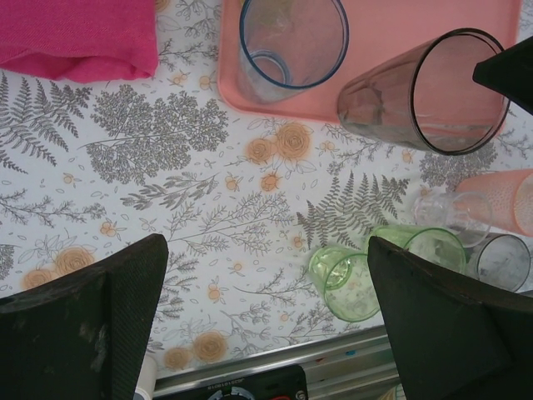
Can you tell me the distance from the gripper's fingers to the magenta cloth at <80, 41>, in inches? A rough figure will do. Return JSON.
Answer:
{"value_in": 11}
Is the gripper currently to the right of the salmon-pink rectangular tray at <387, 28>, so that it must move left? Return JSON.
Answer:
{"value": false}
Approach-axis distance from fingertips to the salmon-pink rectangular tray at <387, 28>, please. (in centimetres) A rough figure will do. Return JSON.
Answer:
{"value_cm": 34}
